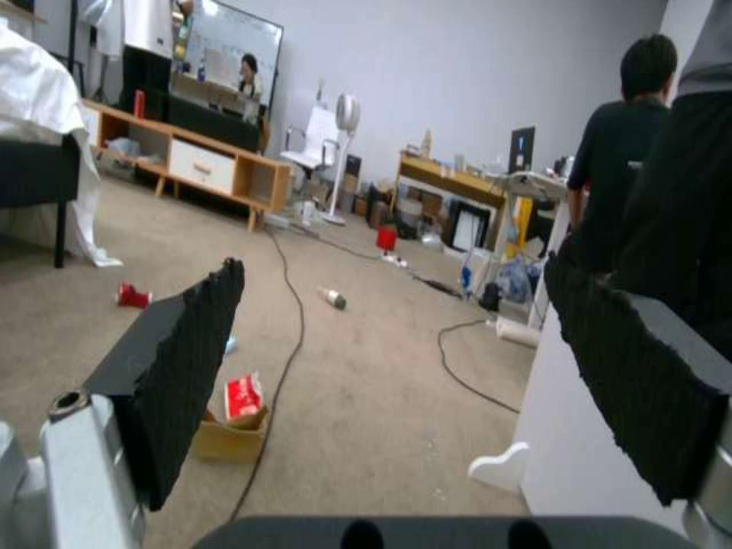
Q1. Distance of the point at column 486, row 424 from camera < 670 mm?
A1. Nope.

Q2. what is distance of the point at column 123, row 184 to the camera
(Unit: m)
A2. 2.570 m.

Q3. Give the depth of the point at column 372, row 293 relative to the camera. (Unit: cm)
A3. 210.3 cm.

